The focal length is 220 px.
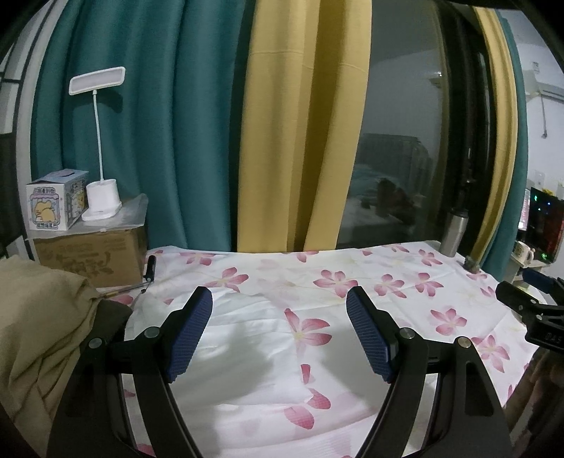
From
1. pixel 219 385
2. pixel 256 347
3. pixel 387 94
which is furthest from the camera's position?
pixel 387 94

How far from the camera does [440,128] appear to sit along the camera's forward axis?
891 millimetres

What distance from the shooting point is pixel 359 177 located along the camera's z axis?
2.822ft

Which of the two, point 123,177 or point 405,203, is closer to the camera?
point 123,177

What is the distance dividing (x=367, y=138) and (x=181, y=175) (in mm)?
734

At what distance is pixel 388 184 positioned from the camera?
910 mm

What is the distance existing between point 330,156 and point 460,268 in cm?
52.4

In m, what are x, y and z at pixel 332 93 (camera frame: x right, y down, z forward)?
(0.114, -0.296, 0.391)

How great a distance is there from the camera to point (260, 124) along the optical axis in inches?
15.81

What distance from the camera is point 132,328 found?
23.2 centimetres

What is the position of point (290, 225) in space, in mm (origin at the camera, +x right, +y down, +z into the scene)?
(30, -17, 572)

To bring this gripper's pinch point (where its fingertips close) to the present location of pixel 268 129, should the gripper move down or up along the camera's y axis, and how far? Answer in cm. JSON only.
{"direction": "up", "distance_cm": 24.1}

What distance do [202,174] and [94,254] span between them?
11.54 inches

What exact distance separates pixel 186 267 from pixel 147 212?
0.613ft

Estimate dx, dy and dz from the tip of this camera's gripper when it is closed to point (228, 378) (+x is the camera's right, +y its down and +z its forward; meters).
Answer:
(-0.055, 0.124, 0.063)

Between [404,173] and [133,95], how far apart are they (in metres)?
1.109

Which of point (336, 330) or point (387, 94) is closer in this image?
point (336, 330)

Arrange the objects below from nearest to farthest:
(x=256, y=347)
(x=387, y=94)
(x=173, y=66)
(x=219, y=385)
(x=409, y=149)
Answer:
(x=219, y=385) → (x=256, y=347) → (x=173, y=66) → (x=387, y=94) → (x=409, y=149)

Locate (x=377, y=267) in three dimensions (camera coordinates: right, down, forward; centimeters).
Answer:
(25.7, 9.3, 52.7)

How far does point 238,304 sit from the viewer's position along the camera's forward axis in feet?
0.965

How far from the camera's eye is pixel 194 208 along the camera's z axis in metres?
0.483

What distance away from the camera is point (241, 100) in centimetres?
41.2

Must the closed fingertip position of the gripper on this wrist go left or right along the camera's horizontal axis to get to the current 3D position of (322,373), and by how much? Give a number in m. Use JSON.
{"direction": "right", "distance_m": 0.060}

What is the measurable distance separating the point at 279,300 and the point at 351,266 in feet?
0.756

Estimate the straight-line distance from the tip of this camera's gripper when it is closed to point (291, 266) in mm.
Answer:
397

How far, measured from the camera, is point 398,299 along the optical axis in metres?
0.398

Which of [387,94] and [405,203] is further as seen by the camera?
[405,203]
